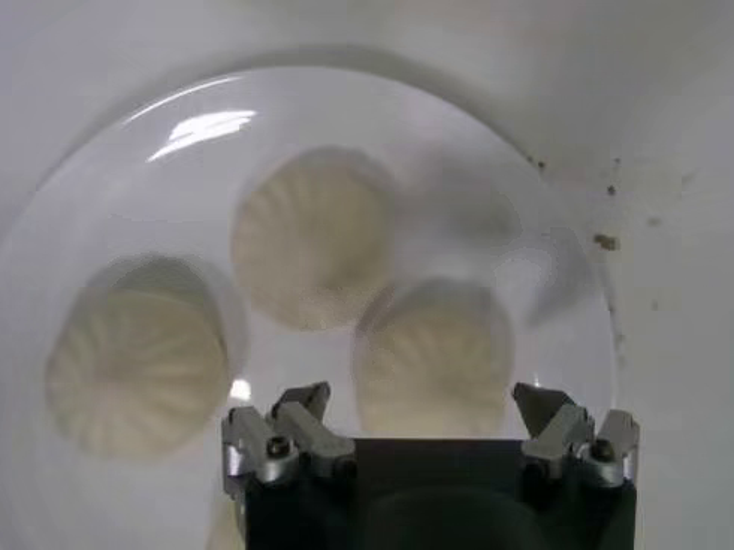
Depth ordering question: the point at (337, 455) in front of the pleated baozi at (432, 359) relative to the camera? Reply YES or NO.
YES.
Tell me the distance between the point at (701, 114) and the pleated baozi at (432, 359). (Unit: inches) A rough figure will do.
Approx. 8 in.
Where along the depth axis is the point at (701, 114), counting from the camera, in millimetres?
Approx. 270 mm.
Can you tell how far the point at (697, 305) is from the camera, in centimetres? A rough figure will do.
Approx. 27 cm.
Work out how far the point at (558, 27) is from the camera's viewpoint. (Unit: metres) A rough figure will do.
Approx. 0.27 m.
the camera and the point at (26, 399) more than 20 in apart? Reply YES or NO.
NO.
